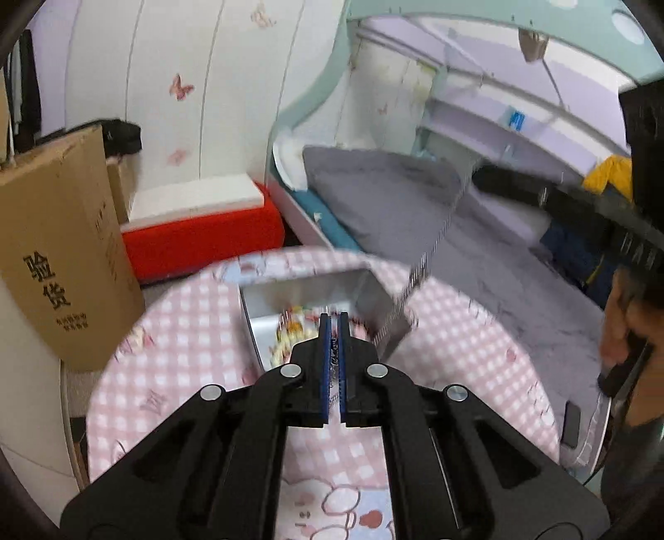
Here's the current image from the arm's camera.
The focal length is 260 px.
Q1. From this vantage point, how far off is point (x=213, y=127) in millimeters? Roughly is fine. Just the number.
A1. 1036

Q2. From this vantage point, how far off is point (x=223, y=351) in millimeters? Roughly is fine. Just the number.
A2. 230

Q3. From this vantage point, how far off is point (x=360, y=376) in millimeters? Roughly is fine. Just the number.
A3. 78

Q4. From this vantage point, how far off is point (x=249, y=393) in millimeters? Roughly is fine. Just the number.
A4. 67

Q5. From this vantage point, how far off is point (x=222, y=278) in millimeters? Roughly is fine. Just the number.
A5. 303

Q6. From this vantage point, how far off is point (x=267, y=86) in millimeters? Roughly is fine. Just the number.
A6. 1033

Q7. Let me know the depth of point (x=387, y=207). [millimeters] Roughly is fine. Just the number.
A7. 1018

